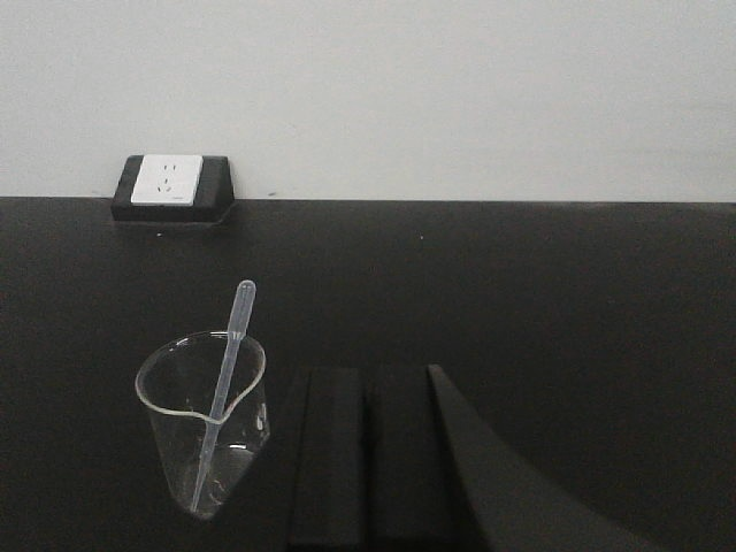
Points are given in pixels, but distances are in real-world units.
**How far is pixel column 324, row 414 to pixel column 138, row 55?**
Estimated: 31.5 inches.

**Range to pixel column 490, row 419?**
I'd estimate 17.5 inches.

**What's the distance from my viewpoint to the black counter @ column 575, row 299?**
It's roughly 23.5 inches from the lens.

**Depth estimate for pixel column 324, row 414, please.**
The camera is 3.8 inches from pixel column 324, row 414.

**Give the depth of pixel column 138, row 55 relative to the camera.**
That's 30.4 inches.

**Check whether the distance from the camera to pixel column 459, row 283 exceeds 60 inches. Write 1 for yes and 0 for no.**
0

